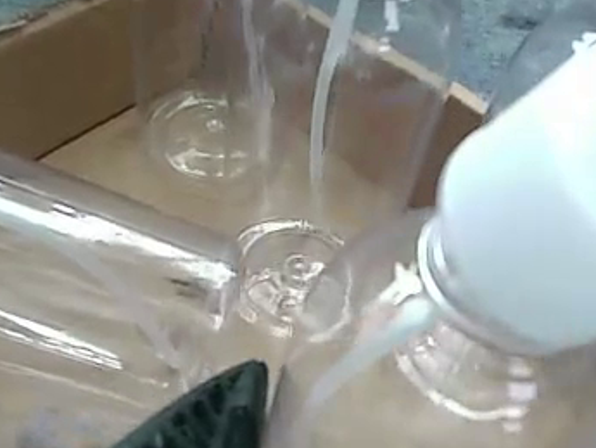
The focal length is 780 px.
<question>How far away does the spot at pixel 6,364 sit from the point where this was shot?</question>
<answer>Somewhere near 0.175 m.</answer>
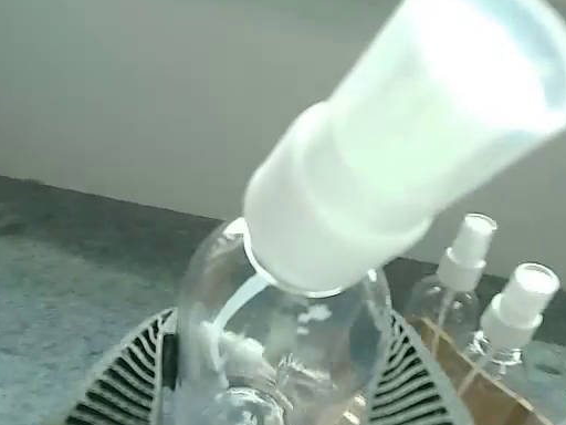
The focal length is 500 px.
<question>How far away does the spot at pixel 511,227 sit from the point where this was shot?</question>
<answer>Somewhere near 0.485 m.</answer>
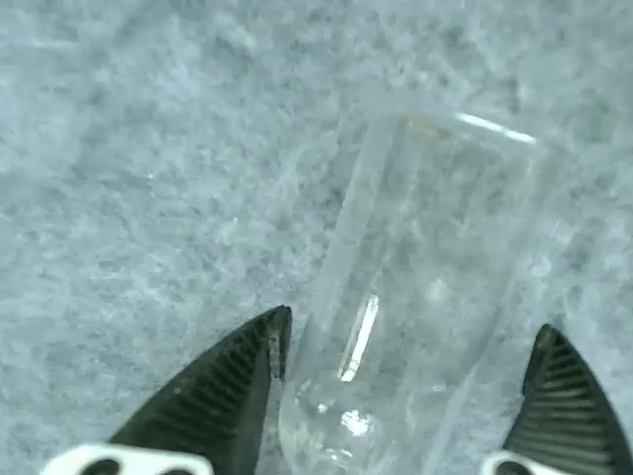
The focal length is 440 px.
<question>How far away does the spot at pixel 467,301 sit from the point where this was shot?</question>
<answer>Somewhere near 0.126 m.</answer>
